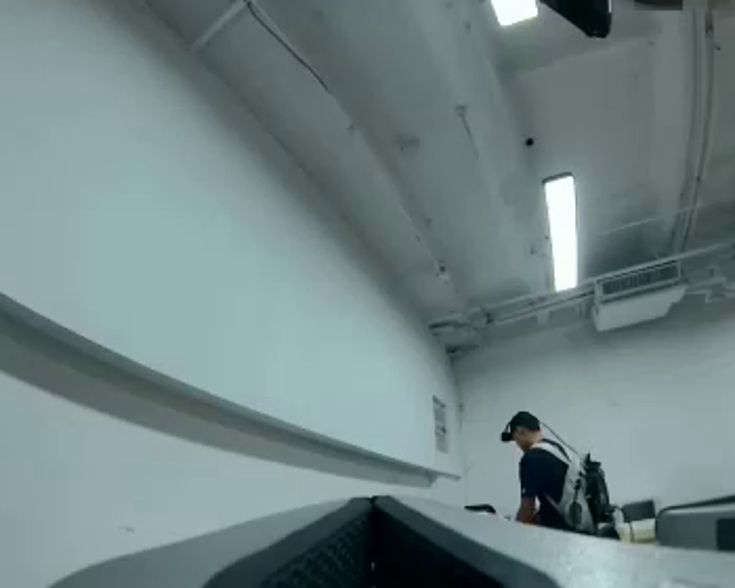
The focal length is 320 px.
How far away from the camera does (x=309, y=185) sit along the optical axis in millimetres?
2123

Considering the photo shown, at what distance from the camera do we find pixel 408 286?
3.040 meters

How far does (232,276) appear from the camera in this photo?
4.190 ft

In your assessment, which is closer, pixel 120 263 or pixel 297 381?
pixel 120 263

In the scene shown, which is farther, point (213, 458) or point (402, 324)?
point (402, 324)

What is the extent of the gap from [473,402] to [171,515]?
3454 millimetres

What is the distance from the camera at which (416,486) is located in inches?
96.16

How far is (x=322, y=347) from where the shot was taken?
1.670m

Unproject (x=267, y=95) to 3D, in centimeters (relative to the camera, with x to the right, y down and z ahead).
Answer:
(-57.8, -119.1, 171.0)

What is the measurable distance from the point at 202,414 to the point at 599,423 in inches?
144.61

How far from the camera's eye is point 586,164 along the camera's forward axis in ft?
7.411

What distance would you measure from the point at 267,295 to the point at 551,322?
11.560 ft

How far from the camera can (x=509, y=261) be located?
300.6 centimetres

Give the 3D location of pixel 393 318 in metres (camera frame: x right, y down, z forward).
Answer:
(0.226, 0.206, 2.700)

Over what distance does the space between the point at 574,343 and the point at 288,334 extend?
3.433 meters

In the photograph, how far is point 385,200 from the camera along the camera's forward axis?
2314 mm

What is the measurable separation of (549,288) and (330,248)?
2.415 meters

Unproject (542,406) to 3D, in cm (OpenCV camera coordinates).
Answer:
(199.0, 122.6, 317.3)

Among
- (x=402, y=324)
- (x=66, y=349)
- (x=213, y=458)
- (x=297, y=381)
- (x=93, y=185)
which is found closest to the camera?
(x=66, y=349)

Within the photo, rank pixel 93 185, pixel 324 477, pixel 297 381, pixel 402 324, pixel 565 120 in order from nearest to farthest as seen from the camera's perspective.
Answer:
pixel 93 185 → pixel 297 381 → pixel 324 477 → pixel 565 120 → pixel 402 324

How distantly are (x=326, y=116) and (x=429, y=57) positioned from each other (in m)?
0.724

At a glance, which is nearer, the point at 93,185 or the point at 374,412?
the point at 93,185

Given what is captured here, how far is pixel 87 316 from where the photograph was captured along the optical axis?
723 millimetres
